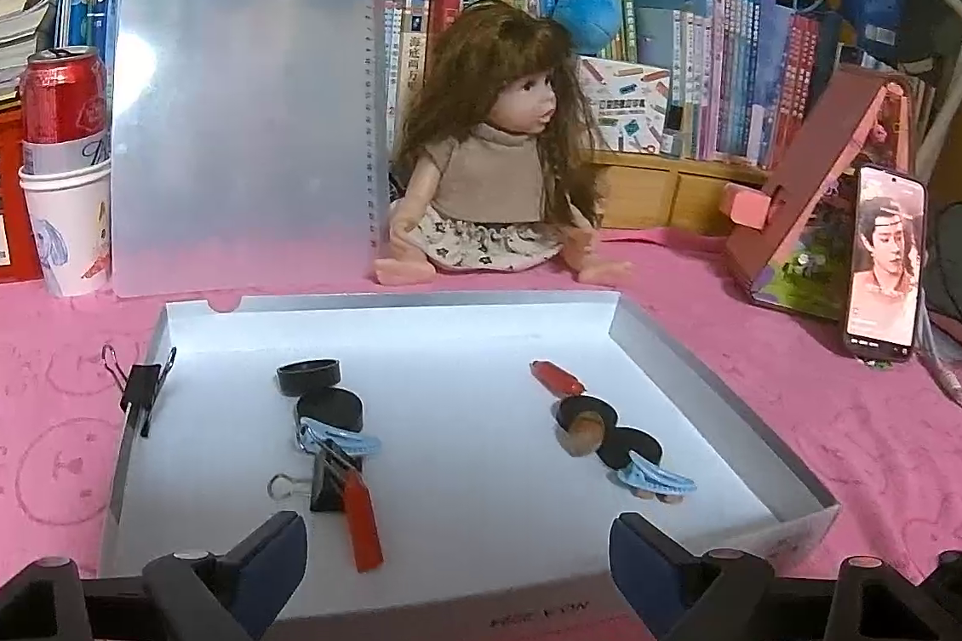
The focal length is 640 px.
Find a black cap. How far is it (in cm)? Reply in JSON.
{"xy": [309, 378], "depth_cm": 32.8}
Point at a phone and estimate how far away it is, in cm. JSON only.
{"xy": [884, 259], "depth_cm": 46.1}
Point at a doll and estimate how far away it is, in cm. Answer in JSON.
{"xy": [492, 174], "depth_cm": 51.4}
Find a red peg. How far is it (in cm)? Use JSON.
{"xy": [362, 531], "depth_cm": 24.5}
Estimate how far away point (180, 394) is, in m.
0.320
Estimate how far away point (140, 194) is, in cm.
41.3
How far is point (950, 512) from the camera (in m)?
0.307
